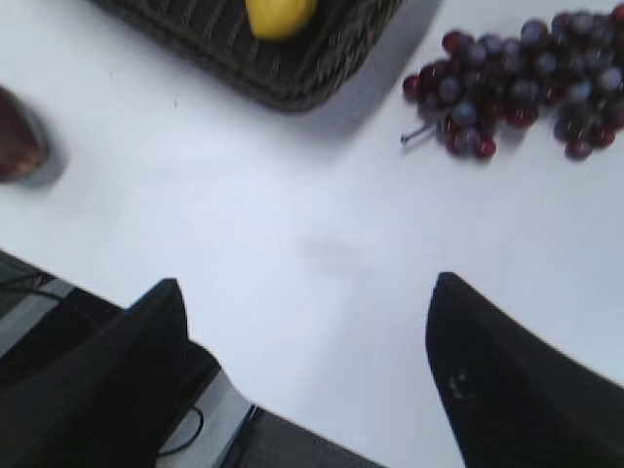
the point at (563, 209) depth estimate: 0.380 m
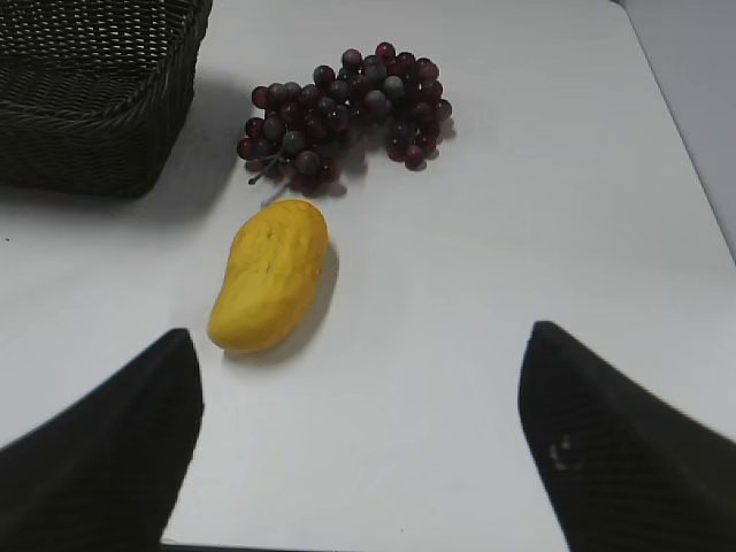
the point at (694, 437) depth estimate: 0.075 m
